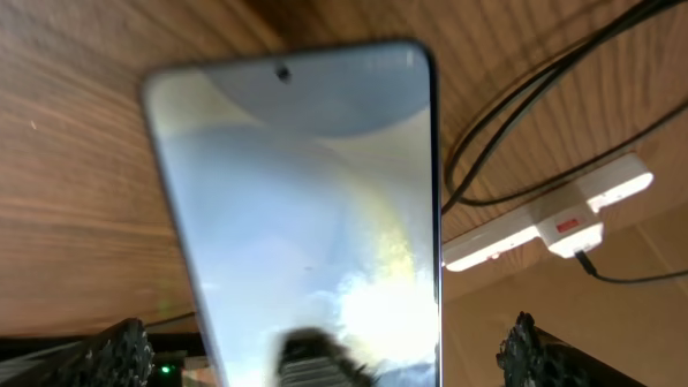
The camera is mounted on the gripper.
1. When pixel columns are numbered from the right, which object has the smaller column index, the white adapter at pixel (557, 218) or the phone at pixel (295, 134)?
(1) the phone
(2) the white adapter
(2)
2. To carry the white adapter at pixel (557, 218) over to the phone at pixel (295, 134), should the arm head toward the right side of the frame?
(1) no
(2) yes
(1)
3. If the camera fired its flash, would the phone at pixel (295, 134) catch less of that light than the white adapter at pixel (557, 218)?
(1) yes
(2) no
(2)
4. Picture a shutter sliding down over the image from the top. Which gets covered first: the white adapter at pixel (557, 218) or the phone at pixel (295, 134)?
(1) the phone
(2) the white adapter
(1)
